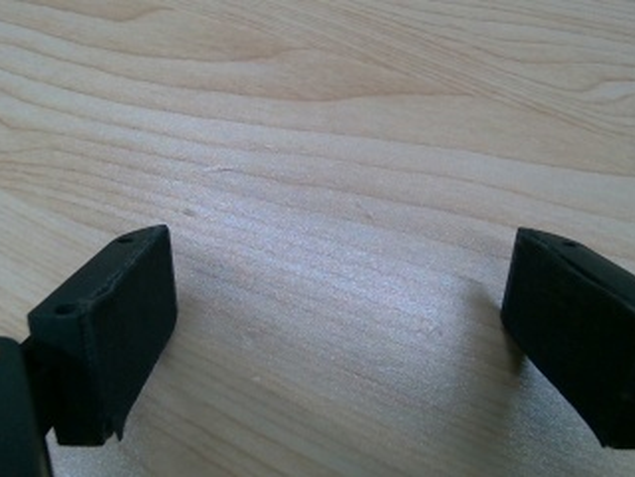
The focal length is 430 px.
[request] How distant is the spot at pixel (364,88) from the spot at pixel (352,102) in millimetres? No need to be exact. Answer in JSON.
[reply] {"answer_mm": 7}
[request] Which has the larger depth value, the spot at pixel (503,392) or the spot at pixel (352,102)? Answer in JSON.
[reply] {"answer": "spot at pixel (352,102)"}
[request] How far back from the lens is the spot at pixel (141,332) in millimetres? No need to be exact. Answer in JSON.
[reply] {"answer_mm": 74}
[request] Please report the distance between the lens and the spot at pixel (40,40). (Unit: millimetres) No need to be exact. Answer in JSON.
[reply] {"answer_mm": 142}
[request] Report the depth value at the spot at pixel (455,293). (Unit: millimetres) No need to be exact. Answer in JSON.
[reply] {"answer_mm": 106}
[request] How far is the spot at pixel (40,40) located from the spot at pixel (455,293) in millimetres? No need to be exact. Answer in JSON.
[reply] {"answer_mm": 155}
[request] Along the viewing direction, how far away is the spot at pixel (324,150) in millimetres? No need to be exact. Answer in JSON.
[reply] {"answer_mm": 124}
